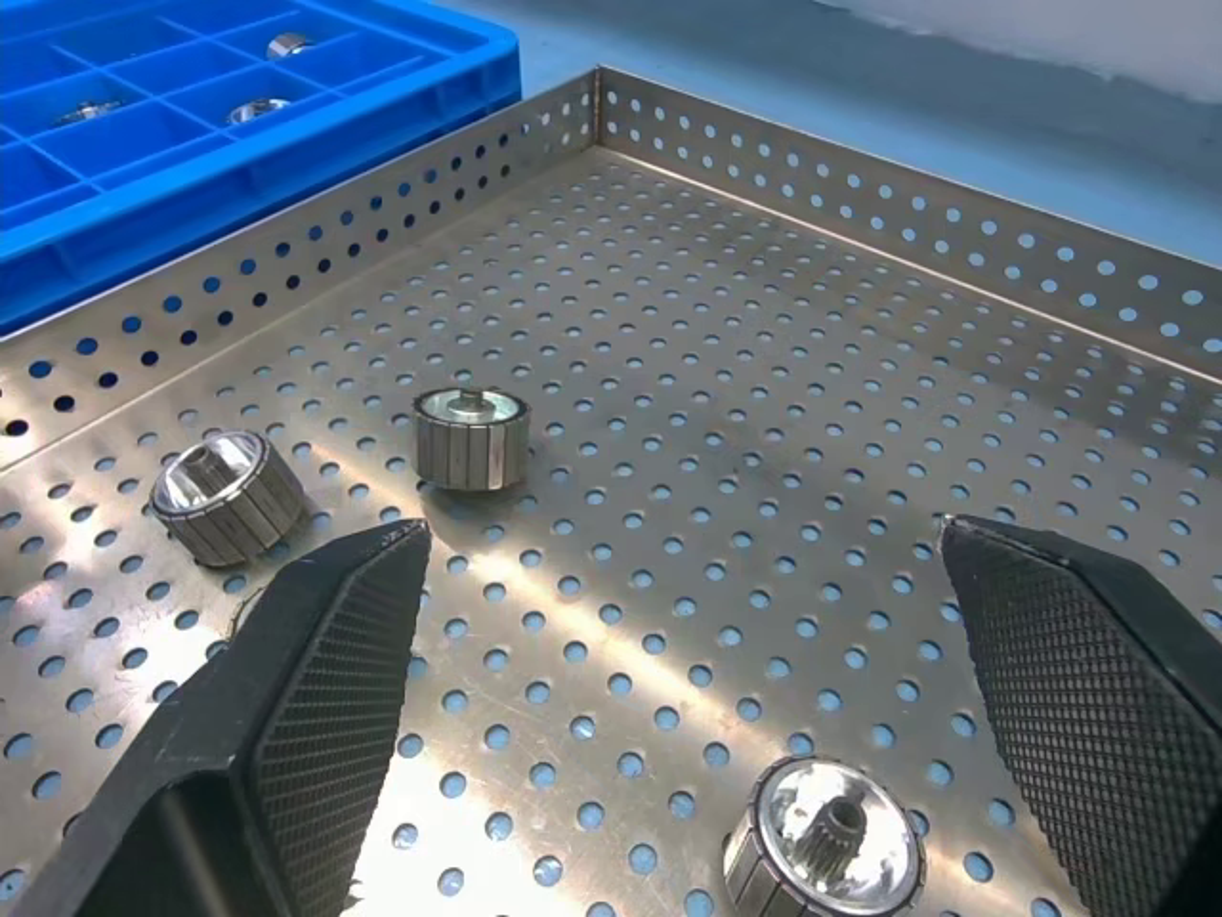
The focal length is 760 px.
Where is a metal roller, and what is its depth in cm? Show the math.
Position in the image: (226, 497)
Endpoints: (178, 538), (280, 457)
Span in pixels = √((280 - 178)² + (538 - 457)²) = 130 px
Real span ≈ 3.7 cm
Distance from the camera = focal length × real span / span in pixels = 760 × 3.7 / 130 = 21.6 cm
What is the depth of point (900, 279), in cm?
35.6
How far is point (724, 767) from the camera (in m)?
0.199
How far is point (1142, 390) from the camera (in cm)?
30.7
